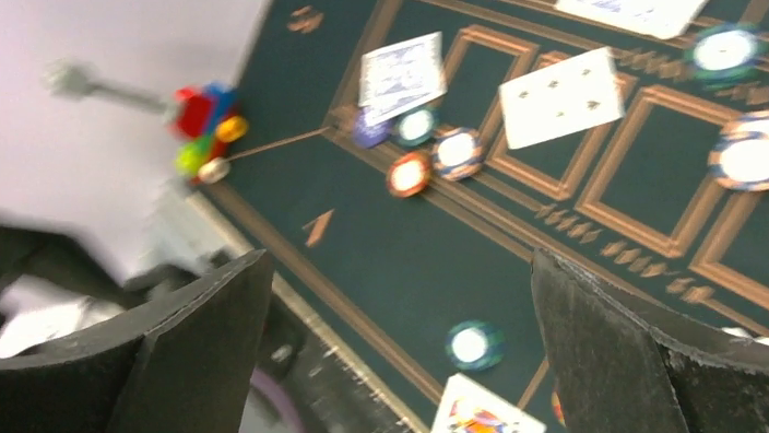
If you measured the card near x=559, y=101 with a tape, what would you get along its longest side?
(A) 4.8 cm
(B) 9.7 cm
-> (B) 9.7 cm
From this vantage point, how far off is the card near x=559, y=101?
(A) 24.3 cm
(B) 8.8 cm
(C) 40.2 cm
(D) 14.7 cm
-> (C) 40.2 cm
